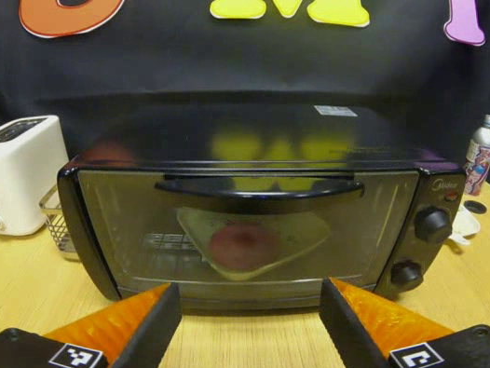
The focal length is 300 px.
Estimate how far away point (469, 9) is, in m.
0.514
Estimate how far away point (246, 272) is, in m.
0.240
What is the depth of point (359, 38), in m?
0.545
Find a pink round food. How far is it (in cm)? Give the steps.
Location: (242, 246)
Opposite edges: (209, 248), (279, 248)
Apparent size = 279 - 209 = 70 px
Physical size ≈ 5.6 cm
Distance = focal length × physical size / apparent size = 300 × 5.6 / 70 = 24.0 cm
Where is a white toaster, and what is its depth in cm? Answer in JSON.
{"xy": [15, 157], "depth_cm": 30.5}
